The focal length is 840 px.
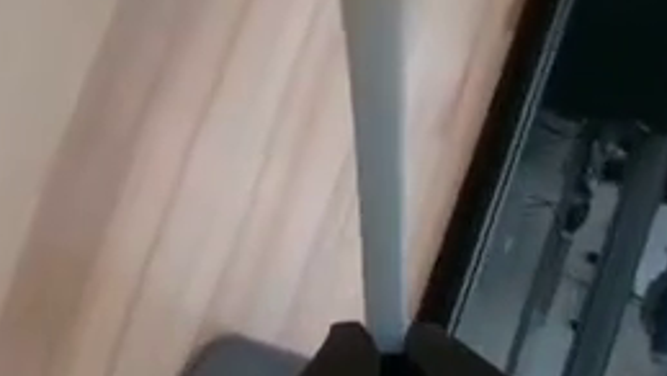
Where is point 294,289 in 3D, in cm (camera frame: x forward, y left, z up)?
(34.6, 1.6, -4.2)

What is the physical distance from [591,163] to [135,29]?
2.69 meters

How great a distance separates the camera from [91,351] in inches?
9.91

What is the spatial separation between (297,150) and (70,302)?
114 mm

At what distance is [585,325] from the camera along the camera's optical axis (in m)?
2.57

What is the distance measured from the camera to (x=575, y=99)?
2.40 m

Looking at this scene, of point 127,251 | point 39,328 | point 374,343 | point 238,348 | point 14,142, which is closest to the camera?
point 374,343

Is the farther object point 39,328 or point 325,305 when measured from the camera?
point 325,305

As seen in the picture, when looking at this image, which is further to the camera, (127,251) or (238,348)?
(238,348)

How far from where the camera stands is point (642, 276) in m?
2.60

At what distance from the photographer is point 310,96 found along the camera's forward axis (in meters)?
0.32

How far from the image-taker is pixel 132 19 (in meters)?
0.23

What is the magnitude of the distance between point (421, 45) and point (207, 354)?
6.95 inches

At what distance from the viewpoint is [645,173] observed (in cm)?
261.8

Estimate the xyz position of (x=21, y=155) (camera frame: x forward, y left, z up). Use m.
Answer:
(0.213, 0.080, 0.008)

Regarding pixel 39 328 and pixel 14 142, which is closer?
pixel 14 142

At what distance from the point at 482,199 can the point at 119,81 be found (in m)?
0.27

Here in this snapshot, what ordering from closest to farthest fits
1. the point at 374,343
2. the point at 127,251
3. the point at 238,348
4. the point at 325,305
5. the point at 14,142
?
the point at 374,343
the point at 14,142
the point at 127,251
the point at 238,348
the point at 325,305

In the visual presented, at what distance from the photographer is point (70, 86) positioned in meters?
0.22

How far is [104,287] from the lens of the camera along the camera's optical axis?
0.821 ft

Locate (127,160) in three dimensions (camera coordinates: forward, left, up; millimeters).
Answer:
(245, 61, 8)

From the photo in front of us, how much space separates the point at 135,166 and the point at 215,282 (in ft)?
0.21

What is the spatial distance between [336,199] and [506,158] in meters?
0.14
